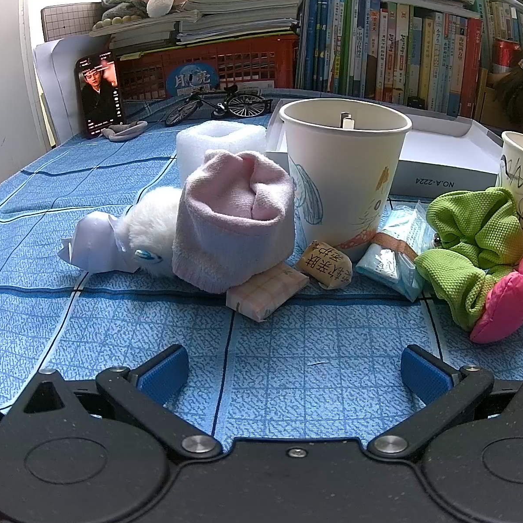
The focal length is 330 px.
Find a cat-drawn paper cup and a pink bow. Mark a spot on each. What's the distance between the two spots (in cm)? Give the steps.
Cat-drawn paper cup: pixel (345, 170), depth ≈ 16.3 cm
Pink bow: pixel (513, 297), depth ≈ 13.4 cm
Difference across the image ≈ 10.3 cm
Depth difference = 16.3 − 13.4 = 2.9 cm
Distance = √(difference across the image² + depth difference²) = √(10.3² + 2.9²) = 10.7 cm
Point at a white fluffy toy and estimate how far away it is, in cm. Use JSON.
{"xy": [155, 231], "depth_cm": 17.3}
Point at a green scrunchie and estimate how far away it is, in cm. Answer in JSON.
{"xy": [474, 240], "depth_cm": 17.8}
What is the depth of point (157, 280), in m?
0.19
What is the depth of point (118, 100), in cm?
47.0
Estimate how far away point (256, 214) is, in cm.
14.1
